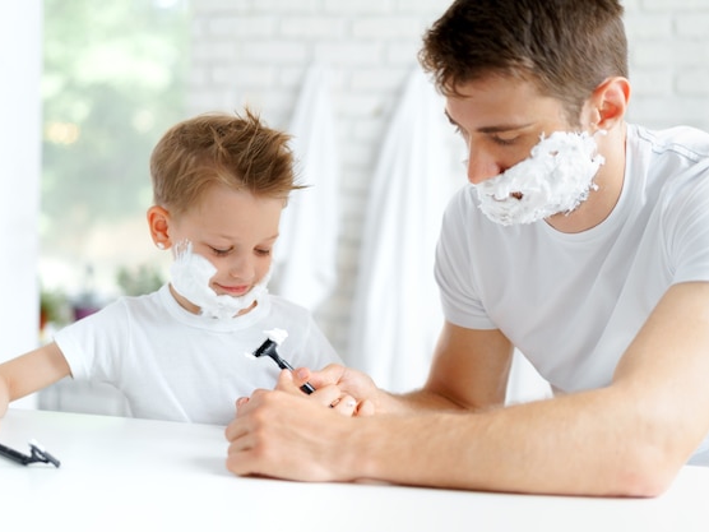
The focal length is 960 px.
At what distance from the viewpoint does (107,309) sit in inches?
60.0

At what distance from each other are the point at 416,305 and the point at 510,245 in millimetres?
1293

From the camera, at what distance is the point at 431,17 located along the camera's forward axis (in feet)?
9.26

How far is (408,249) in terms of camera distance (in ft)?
9.04

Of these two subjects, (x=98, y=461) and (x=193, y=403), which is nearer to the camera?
(x=98, y=461)

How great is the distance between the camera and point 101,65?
360 centimetres

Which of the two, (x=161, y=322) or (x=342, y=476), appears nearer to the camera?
(x=342, y=476)

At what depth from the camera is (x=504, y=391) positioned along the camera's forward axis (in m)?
1.66

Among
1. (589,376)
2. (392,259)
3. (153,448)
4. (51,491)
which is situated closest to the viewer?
(51,491)

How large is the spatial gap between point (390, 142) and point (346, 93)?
0.23 metres

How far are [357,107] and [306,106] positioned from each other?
0.51 ft

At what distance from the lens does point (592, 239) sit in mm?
1365

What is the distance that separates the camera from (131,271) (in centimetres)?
358

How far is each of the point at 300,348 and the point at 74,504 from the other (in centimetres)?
67

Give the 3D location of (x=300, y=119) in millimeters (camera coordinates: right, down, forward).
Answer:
(-162, -439, 2871)

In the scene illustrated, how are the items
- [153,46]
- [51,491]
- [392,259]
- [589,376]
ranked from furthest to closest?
1. [153,46]
2. [392,259]
3. [589,376]
4. [51,491]

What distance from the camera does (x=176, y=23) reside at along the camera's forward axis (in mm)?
3550

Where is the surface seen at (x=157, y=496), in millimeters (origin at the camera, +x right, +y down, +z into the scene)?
(-184, 216, 895)

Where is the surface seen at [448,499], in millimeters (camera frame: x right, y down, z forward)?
(88, 218, 899)

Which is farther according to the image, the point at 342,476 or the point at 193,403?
the point at 193,403

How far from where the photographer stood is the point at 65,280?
3650 millimetres

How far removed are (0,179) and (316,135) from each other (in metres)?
1.00

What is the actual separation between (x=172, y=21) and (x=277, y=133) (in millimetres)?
2233
